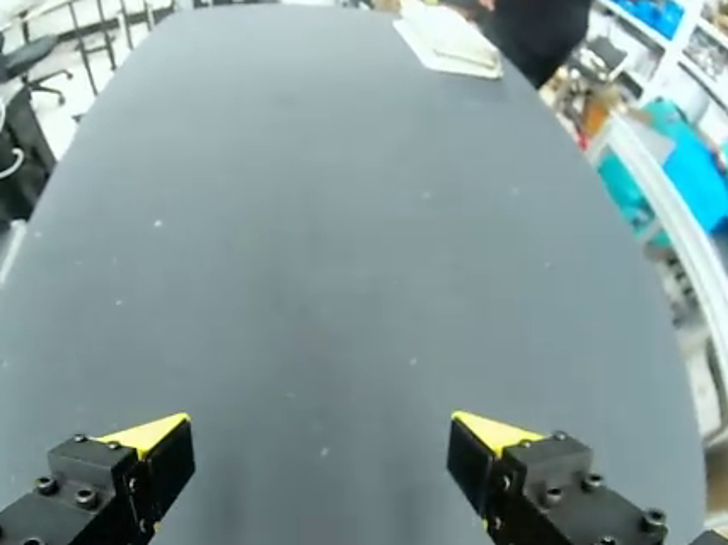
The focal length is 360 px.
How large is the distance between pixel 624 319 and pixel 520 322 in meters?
0.148

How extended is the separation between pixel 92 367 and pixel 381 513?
206 millimetres

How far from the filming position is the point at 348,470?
18.8 cm

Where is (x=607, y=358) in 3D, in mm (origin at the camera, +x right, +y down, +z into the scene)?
(226, 75, 270)

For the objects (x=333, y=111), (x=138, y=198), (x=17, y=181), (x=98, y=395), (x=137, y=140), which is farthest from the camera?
(x=17, y=181)

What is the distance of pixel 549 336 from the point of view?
269mm

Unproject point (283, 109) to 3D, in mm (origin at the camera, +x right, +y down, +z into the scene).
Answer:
(-84, -180, 362)

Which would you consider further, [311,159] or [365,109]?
[365,109]

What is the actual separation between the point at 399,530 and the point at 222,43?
630 millimetres

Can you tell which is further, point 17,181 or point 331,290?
point 17,181

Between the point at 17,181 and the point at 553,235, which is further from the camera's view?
the point at 17,181

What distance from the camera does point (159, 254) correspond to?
0.781 ft

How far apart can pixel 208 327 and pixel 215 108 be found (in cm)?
26.3

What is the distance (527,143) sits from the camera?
42.8cm

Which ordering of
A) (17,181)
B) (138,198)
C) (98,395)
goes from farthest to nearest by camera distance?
1. (17,181)
2. (138,198)
3. (98,395)

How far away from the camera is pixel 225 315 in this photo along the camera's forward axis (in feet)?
0.736

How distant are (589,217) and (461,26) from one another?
38.4 centimetres

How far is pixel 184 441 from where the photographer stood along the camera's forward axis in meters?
0.100

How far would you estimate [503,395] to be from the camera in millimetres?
233

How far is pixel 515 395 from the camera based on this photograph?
0.235 m

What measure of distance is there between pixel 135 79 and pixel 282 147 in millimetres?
278

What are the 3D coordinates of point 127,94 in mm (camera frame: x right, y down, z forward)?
(-294, -235, 349)

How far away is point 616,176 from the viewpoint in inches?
63.27
